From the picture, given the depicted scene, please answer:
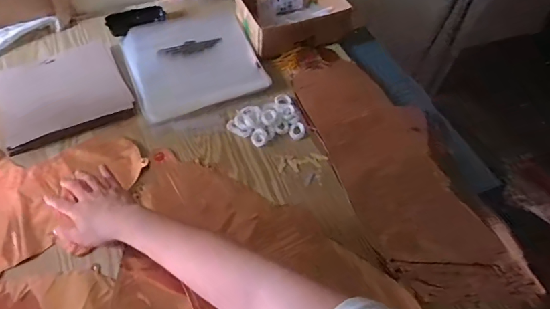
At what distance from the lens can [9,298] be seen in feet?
1.64

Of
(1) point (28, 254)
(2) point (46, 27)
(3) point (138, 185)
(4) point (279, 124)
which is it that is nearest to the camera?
(1) point (28, 254)

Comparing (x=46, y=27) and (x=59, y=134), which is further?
(x=46, y=27)

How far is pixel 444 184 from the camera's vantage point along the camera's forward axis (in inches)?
26.61

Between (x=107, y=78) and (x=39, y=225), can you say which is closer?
(x=39, y=225)

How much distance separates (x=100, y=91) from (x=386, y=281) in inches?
20.91

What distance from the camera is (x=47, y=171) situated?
598 mm

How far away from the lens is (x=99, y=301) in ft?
1.65

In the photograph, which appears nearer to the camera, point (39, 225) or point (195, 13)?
point (39, 225)

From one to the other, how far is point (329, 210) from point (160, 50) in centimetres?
42.0

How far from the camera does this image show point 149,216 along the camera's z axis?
0.48 metres

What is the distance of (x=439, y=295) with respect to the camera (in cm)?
55.4

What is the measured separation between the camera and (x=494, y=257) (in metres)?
0.60

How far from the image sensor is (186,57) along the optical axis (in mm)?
740

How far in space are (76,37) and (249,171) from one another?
0.45 metres

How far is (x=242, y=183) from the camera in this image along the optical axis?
24.45 inches

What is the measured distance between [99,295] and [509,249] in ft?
1.84

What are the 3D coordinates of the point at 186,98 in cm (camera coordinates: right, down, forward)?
(-15.3, -9.6, 69.6)

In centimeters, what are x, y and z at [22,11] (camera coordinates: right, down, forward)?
(-48.2, -27.4, 74.2)

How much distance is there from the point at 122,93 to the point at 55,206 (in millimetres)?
222

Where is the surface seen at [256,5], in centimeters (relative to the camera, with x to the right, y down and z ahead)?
(-3.9, -30.2, 82.4)

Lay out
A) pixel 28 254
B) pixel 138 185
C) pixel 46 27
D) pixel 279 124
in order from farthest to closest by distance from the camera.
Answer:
1. pixel 46 27
2. pixel 279 124
3. pixel 138 185
4. pixel 28 254

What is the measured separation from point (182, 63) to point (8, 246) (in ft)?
1.31
